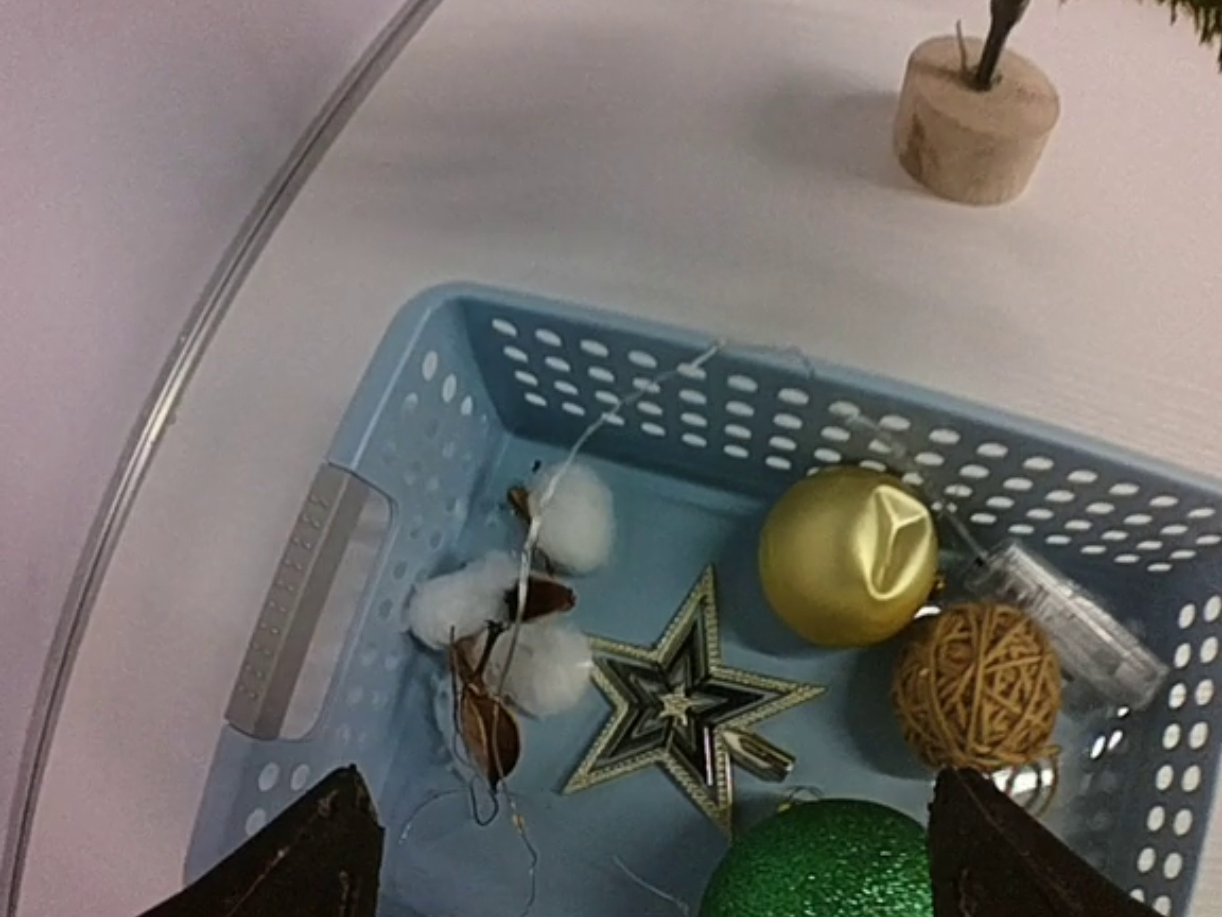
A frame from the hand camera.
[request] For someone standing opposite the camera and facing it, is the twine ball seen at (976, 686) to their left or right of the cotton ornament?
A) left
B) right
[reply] A
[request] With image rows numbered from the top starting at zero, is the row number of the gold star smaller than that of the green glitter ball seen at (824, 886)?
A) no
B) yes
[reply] B
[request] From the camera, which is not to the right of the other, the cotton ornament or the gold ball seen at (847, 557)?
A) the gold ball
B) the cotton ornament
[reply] B
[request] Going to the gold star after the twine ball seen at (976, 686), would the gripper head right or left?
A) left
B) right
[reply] A
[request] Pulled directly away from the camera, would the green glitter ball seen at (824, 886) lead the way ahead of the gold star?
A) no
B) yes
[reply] A
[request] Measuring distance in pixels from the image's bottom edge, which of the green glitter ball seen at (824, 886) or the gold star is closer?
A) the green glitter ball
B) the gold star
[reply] A
